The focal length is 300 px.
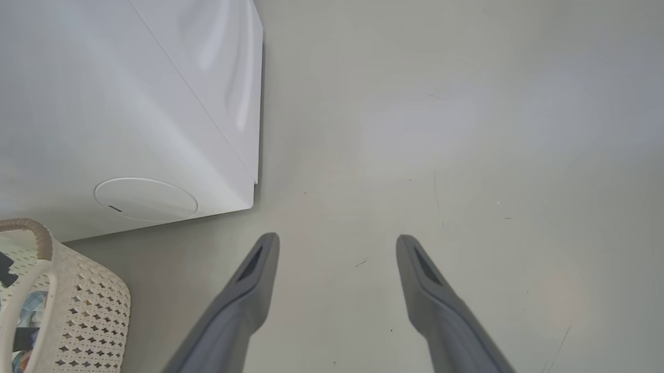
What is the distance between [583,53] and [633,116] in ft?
0.40

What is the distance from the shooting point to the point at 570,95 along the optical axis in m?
0.39

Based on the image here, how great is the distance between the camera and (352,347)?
29.2 cm

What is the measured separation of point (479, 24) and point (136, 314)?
0.66m

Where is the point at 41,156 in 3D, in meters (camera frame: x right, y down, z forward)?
(-0.258, -0.027, 0.250)

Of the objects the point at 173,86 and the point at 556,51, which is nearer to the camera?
the point at 173,86

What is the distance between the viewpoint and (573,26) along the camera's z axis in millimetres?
444

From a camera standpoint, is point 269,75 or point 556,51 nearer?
point 556,51

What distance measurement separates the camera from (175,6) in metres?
0.27

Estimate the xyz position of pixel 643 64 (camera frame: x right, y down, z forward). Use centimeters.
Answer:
(42.3, -16.6, 38.6)

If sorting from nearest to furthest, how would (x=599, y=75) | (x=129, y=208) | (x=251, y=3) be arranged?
(x=129, y=208) → (x=599, y=75) → (x=251, y=3)

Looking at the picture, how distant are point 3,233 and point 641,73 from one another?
78.8 cm

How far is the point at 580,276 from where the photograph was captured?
11.08 inches

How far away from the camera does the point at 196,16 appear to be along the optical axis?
305 mm

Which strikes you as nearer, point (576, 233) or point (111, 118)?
point (111, 118)

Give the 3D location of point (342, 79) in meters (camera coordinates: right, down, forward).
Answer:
(0.018, -0.174, 0.486)

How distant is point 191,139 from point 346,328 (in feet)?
0.78

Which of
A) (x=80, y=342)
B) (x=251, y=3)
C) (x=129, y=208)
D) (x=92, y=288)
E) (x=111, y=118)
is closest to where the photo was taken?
(x=111, y=118)

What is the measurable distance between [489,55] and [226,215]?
1.479 feet

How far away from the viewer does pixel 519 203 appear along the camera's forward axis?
32.9 cm

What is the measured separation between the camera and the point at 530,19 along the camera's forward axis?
0.47 meters

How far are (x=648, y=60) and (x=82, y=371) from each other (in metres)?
0.77

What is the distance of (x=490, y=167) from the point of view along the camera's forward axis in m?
0.36
